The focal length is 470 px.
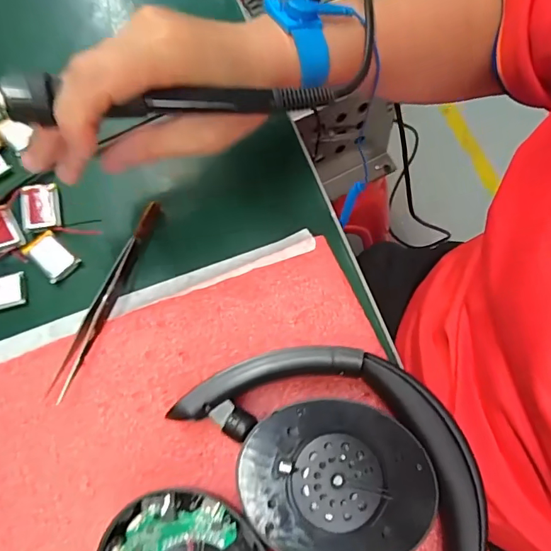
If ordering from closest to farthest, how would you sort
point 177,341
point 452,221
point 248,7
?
point 177,341
point 248,7
point 452,221

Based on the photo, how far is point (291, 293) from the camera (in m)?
0.272

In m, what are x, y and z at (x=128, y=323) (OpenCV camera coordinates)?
(-0.081, 0.028, 0.274)

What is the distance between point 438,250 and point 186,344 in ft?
1.217

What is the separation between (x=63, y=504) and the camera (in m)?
0.242

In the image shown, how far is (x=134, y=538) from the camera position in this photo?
0.213 metres

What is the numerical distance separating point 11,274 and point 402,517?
0.255 metres

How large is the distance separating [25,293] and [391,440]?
0.225 meters

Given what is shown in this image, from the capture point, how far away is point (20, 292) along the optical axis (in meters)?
0.290

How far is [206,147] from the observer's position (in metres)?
0.255

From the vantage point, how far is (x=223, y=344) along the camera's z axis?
26.4cm

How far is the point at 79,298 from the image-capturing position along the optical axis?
0.294m

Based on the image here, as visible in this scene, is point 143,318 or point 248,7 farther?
point 248,7

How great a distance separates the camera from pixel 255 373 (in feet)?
0.776

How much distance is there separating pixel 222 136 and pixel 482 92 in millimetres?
226

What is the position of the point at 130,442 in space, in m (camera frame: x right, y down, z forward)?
(-0.074, 0.087, 0.250)

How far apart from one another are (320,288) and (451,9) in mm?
208

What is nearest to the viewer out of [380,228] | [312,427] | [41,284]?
[312,427]

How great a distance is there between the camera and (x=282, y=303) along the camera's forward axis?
271 millimetres

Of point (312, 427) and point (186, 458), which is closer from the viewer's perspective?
point (312, 427)

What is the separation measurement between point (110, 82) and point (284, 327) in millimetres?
144

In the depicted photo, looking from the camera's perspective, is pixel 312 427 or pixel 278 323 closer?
pixel 312 427

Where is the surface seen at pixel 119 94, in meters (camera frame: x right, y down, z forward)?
(-0.065, -0.077, 0.213)
